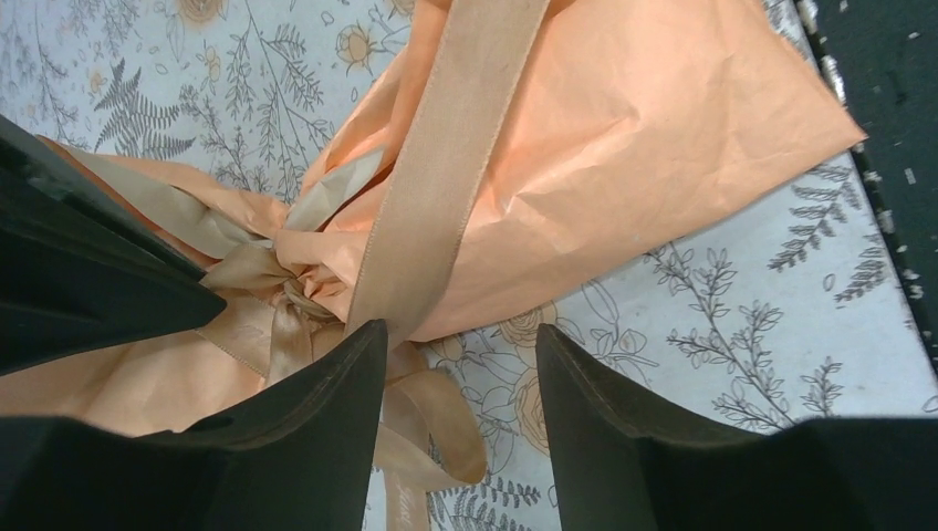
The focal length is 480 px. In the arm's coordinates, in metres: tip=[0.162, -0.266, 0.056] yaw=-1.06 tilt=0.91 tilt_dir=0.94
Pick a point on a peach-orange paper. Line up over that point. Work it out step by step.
Peach-orange paper: at (675, 111)
Spot straight below the gripper: (491, 320)
Offset right in the picture ~ 0.058 m
Offset up in the picture ~ 0.063 m
Picture right, in the arm's axes = (cos(yaw), sin(yaw)) = (cos(-1.06), sin(-1.06)) = (0.489, -0.872)
Picture up, in the arm's axes = (-sin(yaw), cos(yaw)) = (0.872, 0.489)
Move = offset right * picture right + offset up * picture up = 0.058 * (0.489, -0.872) + 0.063 * (0.872, 0.489) = (0.083, -0.020) m
Goal = tip + move = (0.162, -0.266) + (0.083, -0.020) = (0.245, -0.286) m
Length of the move = sqrt(0.083**2 + (-0.020)**2) = 0.085 m
Lined up already (within 0.02 m)? 0.085 >= 0.02, so no
